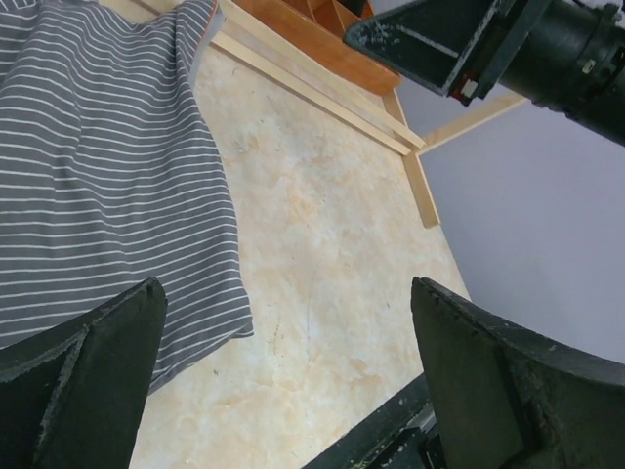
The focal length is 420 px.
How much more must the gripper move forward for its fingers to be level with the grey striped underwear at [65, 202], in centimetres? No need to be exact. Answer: 8 centimetres
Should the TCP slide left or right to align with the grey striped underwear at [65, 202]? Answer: left
